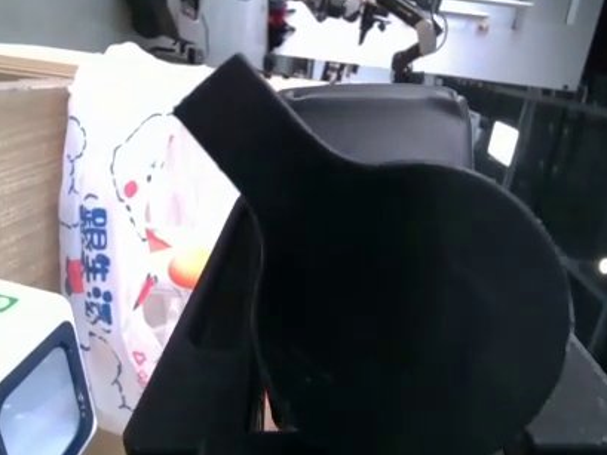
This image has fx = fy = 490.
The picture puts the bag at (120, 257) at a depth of 0.356 meters.
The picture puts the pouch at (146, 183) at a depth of 0.353 meters.
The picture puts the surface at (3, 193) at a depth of 0.301 meters.
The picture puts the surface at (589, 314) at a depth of 4.280 meters.
